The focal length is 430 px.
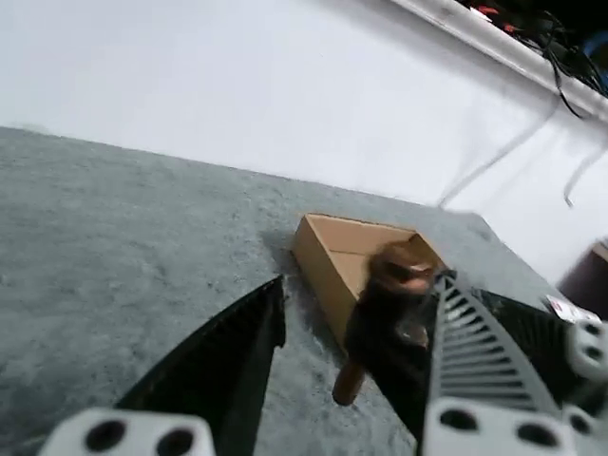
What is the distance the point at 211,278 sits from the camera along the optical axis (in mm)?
327

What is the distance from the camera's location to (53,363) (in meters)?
0.221

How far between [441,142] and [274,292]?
0.574m

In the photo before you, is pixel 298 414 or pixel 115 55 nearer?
pixel 298 414

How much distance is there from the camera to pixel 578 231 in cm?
102.8

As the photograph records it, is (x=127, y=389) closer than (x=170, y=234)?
Yes

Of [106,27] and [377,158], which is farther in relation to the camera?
[377,158]

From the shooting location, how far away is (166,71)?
0.413m

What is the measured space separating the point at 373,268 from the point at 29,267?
0.233 metres

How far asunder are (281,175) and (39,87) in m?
0.274

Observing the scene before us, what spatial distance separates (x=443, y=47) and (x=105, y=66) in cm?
38.9

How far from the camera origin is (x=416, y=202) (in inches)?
27.60

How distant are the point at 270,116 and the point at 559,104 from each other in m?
0.503

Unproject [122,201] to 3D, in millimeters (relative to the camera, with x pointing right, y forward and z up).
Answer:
(-152, 359, 22)

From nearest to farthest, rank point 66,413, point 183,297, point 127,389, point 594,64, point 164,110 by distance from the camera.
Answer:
point 66,413
point 127,389
point 183,297
point 164,110
point 594,64

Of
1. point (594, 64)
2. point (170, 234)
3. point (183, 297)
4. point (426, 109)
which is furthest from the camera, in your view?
point (594, 64)

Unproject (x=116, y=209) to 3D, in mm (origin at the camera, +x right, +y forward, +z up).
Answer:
(-151, 347, 15)

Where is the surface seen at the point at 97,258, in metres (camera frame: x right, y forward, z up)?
(-0.141, 0.293, -0.021)

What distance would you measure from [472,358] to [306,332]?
0.787 feet

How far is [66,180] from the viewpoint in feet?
1.148

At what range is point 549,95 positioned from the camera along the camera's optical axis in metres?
0.675

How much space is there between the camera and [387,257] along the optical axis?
0.128m

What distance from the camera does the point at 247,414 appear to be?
0.312ft
